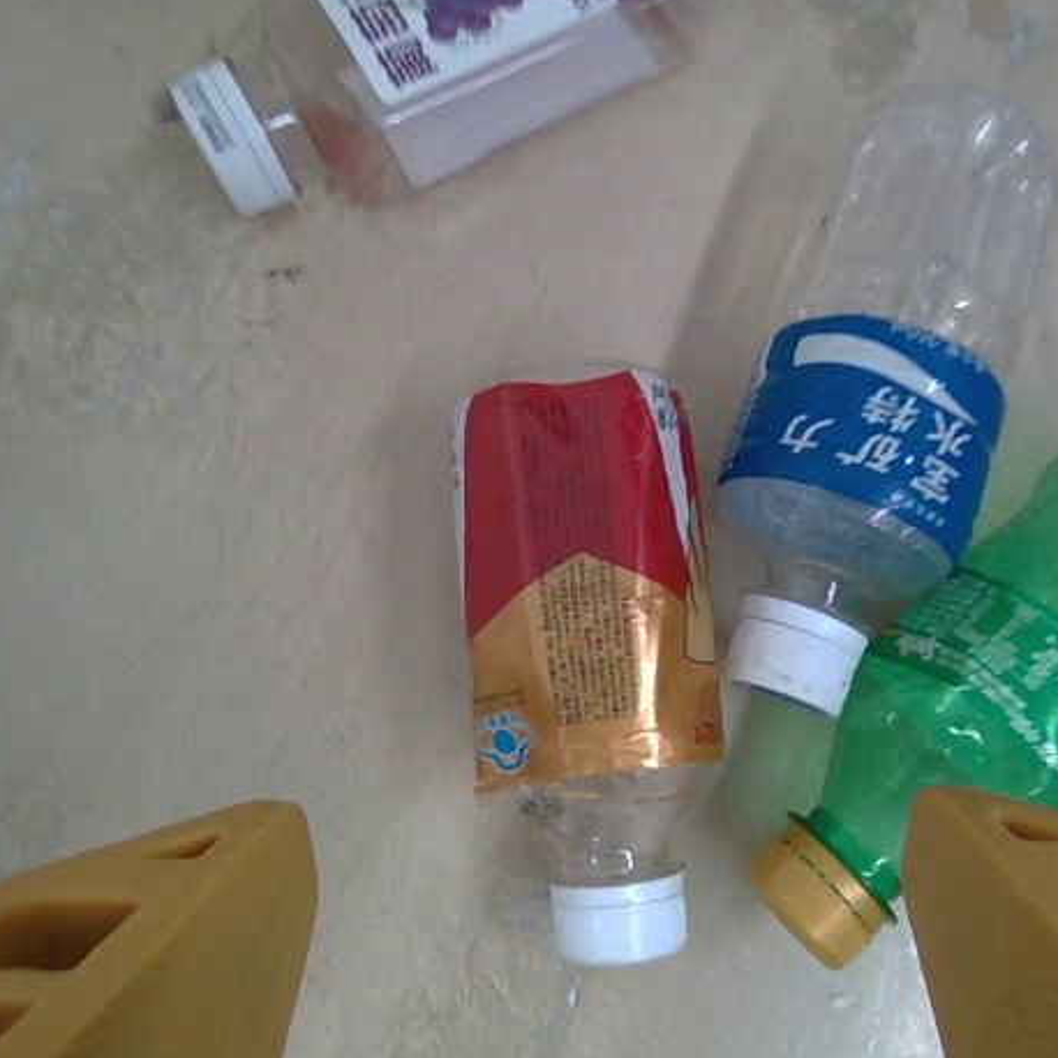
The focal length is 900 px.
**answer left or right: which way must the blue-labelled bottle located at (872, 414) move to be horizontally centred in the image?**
Left.

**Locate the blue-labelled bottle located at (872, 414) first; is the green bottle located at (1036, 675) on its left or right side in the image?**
Right.

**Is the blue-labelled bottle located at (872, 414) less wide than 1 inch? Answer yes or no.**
No.

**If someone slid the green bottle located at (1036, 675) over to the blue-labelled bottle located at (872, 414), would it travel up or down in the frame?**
Up.

